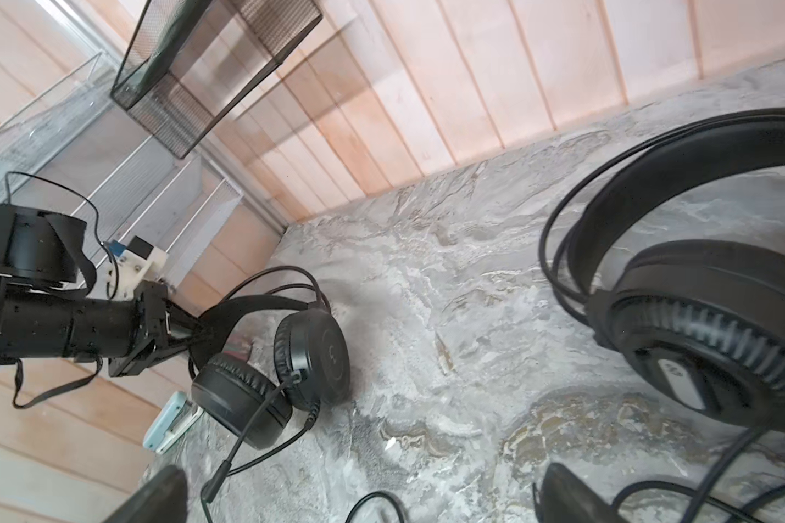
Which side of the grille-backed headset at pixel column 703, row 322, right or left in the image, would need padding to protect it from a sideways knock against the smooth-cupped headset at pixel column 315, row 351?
Left.
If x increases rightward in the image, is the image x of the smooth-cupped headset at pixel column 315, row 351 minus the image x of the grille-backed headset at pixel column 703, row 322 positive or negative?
Negative.
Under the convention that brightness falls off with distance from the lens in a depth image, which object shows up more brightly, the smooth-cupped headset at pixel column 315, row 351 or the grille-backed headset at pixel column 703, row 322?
The grille-backed headset.
